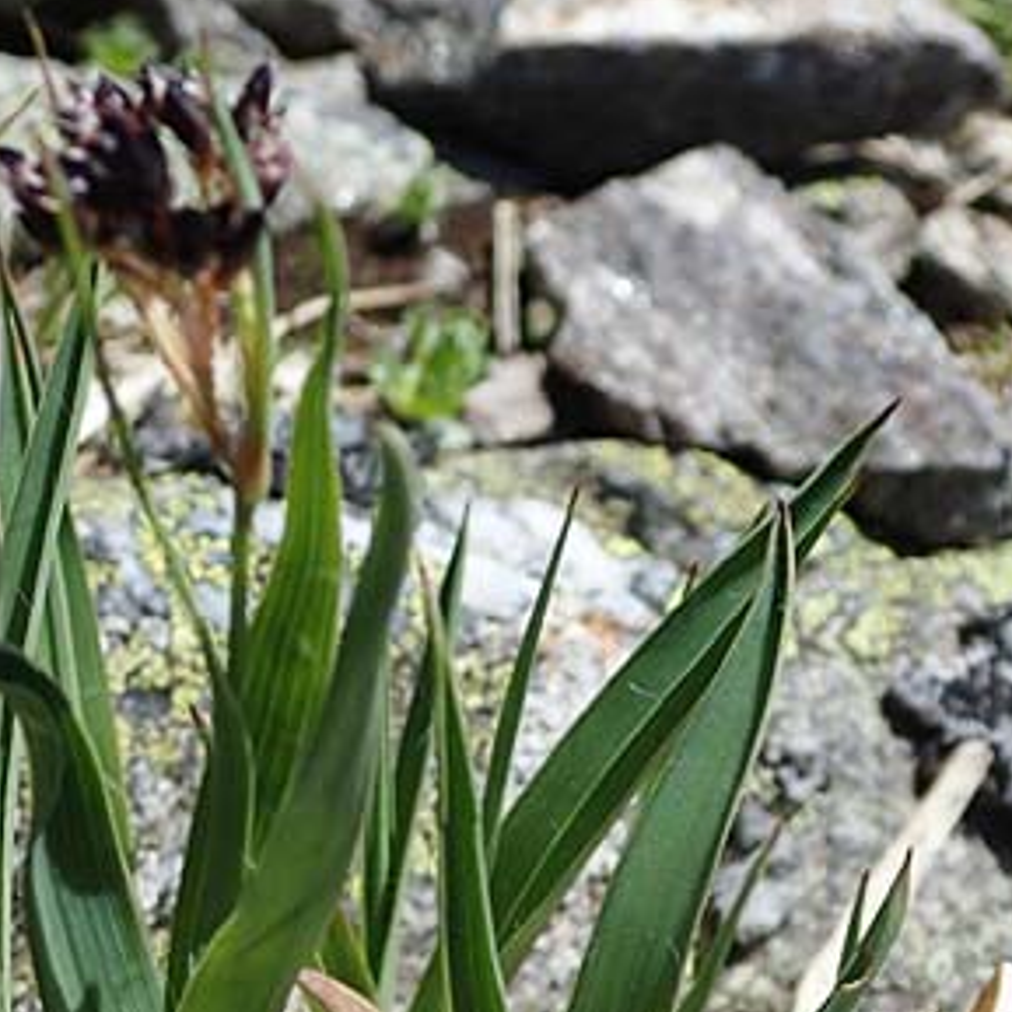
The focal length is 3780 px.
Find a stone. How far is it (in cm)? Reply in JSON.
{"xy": [761, 341], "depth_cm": 70.9}
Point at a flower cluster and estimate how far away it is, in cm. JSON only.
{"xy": [173, 229], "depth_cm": 35.7}
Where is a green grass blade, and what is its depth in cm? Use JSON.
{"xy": [267, 943], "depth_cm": 38.2}
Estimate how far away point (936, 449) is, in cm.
68.1
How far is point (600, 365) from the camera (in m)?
0.70
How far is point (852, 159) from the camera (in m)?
0.80
